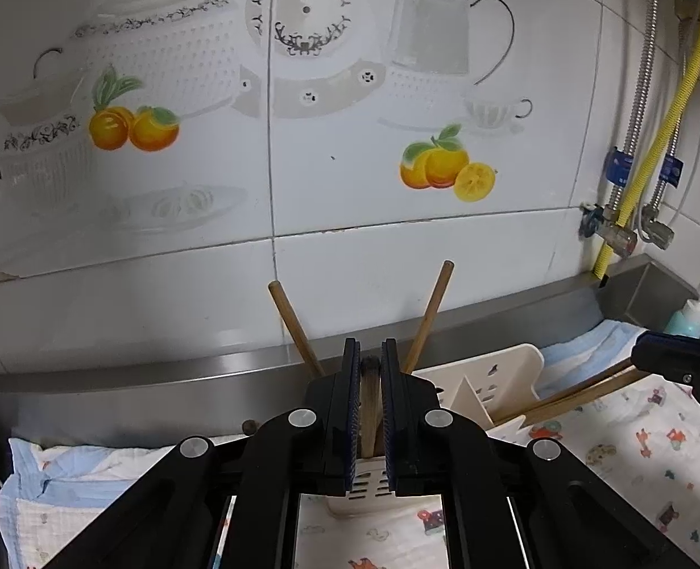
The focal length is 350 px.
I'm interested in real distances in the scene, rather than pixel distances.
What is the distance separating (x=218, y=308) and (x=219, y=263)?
1.70 inches

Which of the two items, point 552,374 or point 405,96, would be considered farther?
point 552,374

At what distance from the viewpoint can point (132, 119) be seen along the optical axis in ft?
0.58

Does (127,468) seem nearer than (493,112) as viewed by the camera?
No

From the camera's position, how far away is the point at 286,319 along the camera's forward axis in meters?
0.20

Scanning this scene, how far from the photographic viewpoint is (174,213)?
222 millimetres

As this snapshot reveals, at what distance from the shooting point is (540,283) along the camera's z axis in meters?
0.41

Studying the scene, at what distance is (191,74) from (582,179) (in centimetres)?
40.5

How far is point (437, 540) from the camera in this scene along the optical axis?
0.842 feet

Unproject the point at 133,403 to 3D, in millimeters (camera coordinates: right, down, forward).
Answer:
(-201, 113, 267)

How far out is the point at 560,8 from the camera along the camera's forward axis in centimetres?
20.3

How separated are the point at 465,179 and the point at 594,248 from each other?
29.1cm

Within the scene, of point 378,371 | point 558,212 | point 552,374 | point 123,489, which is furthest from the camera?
point 552,374

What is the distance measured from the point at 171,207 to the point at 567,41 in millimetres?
377

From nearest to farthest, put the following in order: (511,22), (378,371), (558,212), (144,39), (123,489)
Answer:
(378,371) < (144,39) < (511,22) < (123,489) < (558,212)

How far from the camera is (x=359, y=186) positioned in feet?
0.84

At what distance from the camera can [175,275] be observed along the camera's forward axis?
0.815 feet

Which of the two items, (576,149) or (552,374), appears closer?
(576,149)

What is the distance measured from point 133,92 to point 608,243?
49.6 cm

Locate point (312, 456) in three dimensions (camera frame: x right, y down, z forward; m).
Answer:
(-0.009, 0.040, 0.074)

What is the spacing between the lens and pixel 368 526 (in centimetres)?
27.3

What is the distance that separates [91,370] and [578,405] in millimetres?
427

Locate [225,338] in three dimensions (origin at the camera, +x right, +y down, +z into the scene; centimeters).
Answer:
(-11.1, 4.9, 29.7)
